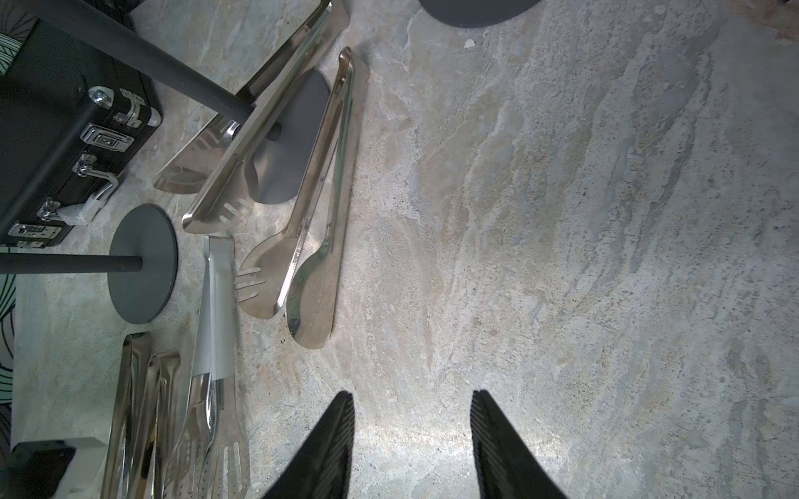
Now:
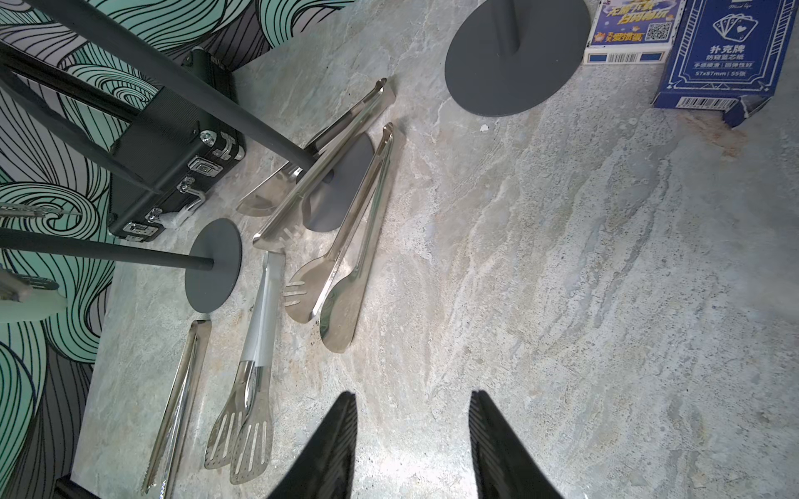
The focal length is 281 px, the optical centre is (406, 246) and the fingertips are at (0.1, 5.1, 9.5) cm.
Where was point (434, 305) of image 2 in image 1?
[430, 274]
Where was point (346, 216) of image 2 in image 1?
[303, 178]
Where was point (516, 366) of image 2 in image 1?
[539, 332]
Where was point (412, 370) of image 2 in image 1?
[411, 355]
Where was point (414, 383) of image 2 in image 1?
[415, 370]
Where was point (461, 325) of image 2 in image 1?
[466, 293]
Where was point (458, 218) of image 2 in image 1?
[448, 163]
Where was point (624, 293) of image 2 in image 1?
[664, 227]
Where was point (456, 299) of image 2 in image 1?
[456, 263]
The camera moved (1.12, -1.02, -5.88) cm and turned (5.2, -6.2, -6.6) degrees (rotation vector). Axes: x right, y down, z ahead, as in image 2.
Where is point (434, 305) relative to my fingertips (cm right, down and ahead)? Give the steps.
In image 1: (430, 274)
Lens distortion: small
With the camera's turn undone = (430, 274) rotated by (-5.2, 6.2, 6.6) degrees = (457, 305)
Shift in x = 457 - 434 = 23 px
Pixels from centre = 457 - 406 = 51 px
Depth = (focal length × move right - pixels from centre × move ahead) / shift = (281 × 1.12 - 51 × (-5.88)) / 23 = (314.72 - (-299.88)) / 23 = 614.6 / 23 = 26.7 cm
Right of the camera ≈ 2.7 cm
Down from the camera ≈ 5.2 cm
From the fingertips = (right, down, depth) - fingertips = (2.7, 5.2, 26.7) - (0.1, 5.1, 9.5) = (2.6, 0.1, 17.2) cm
Is that point where the fingertips would close? no
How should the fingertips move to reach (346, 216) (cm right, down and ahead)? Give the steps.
In image 1: (303, 178)
Lens distortion: small, but non-square pixels can throw off triangulation
Depth ≈ 33.7 cm
Right of the camera = (x - centre x) × depth / focal length = (346 - 406) × 33.7 / 281 = -7.2 cm
Down from the camera = (y - centre y) × depth / focal length = (216 - 246) × 33.7 / 281 = -3.6 cm
From the fingertips = (right, down, depth) - fingertips = (-7.2, -3.6, 33.7) - (0.1, 5.1, 9.5) = (-7.3, -8.7, 24.2) cm
Is that point where the fingertips would close? no
